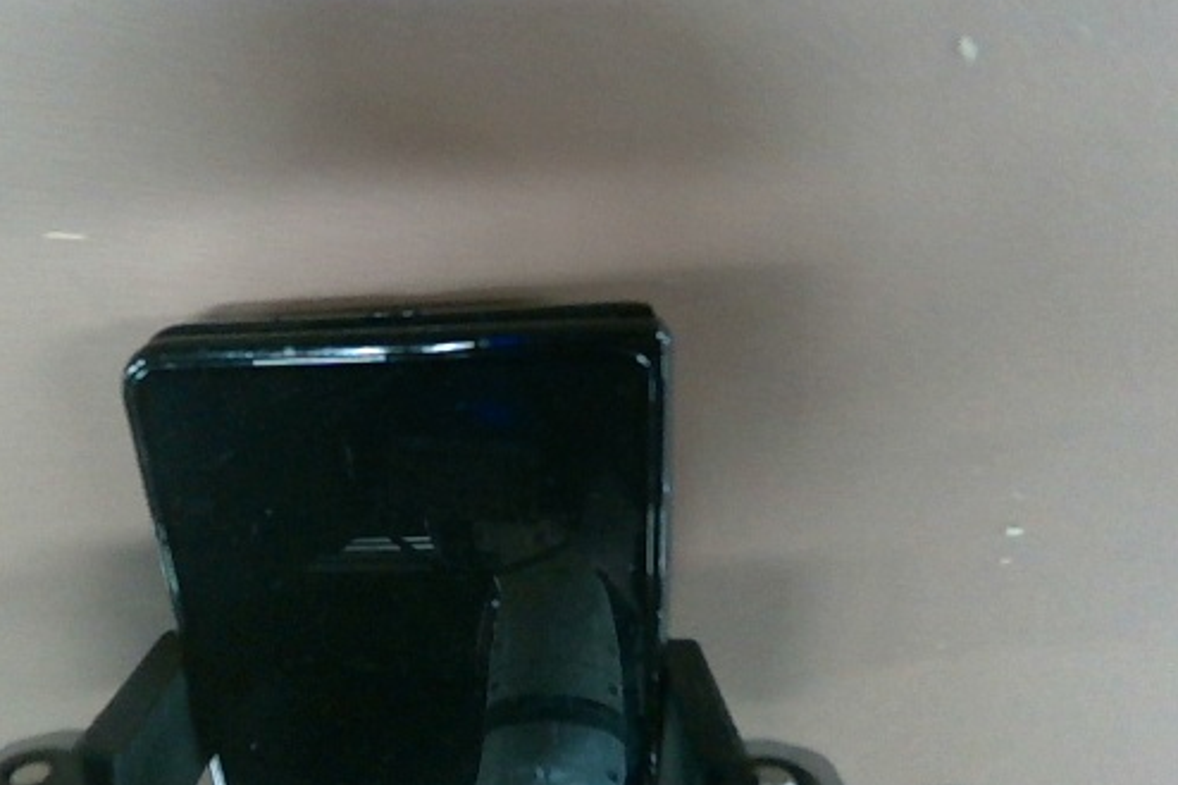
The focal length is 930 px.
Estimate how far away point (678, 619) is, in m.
0.158
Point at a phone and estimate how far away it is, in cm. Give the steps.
Position in the image: (411, 526)
Endpoints: (177, 611), (663, 601)
Apparent size = sqrt((663 - 177)^2 + (611 - 601)^2) = 486 px
Physical size: about 7.0 cm
Depth = focal length * physical size / apparent size = 930 * 7.0 / 486 = 13.4 cm
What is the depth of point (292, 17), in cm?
11.9
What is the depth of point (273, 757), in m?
0.141
